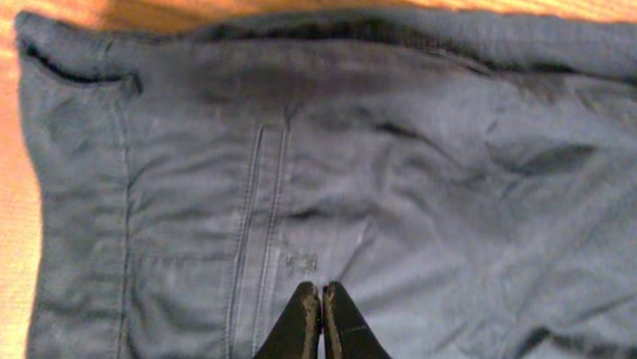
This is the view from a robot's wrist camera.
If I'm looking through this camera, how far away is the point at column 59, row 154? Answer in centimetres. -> 17.3 centimetres.
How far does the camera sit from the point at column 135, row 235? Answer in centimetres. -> 18.8 centimetres.
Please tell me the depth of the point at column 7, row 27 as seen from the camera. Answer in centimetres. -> 16.1 centimetres.
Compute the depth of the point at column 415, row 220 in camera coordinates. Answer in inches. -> 8.8 inches.
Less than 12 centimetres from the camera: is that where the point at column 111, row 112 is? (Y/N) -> N.
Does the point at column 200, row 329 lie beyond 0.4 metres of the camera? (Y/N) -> N.
